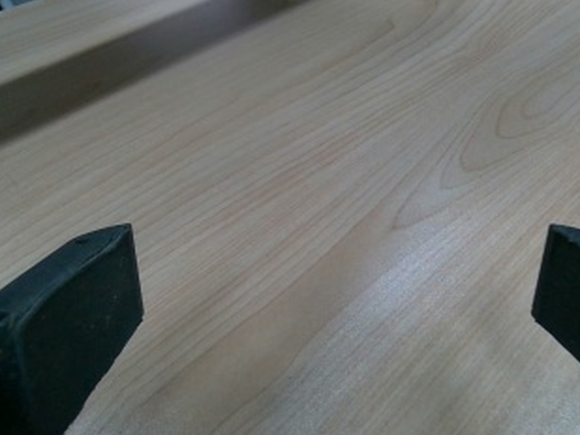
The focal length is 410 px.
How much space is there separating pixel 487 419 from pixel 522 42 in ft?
1.139

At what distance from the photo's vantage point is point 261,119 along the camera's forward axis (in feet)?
1.095

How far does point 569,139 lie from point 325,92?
186 mm

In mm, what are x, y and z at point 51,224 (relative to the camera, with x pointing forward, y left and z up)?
(271, 158, -4)

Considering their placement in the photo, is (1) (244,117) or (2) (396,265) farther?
(1) (244,117)

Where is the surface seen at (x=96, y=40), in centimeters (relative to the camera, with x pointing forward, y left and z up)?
(47.8, 22.7, 20.8)

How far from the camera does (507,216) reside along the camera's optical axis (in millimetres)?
237

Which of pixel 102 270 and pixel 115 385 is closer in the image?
pixel 102 270

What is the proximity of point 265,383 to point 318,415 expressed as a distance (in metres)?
0.028

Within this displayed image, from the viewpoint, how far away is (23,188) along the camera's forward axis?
0.299m

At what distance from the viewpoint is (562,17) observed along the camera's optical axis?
1.296 feet

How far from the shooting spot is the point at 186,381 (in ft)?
0.625

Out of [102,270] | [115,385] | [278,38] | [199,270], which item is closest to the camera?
[102,270]

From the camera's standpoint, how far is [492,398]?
0.172 m

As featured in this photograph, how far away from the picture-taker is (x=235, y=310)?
21.4 cm

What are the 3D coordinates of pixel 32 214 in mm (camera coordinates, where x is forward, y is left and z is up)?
(279, 176, 2)

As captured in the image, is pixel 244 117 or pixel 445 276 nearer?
pixel 445 276

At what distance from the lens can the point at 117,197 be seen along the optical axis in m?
0.283

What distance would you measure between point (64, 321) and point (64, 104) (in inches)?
14.88

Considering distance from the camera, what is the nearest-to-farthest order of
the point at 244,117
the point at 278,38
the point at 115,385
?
the point at 115,385 → the point at 244,117 → the point at 278,38

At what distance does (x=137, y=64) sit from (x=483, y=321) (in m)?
0.399

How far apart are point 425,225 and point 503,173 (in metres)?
0.072

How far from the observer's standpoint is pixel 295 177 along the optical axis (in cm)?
28.1
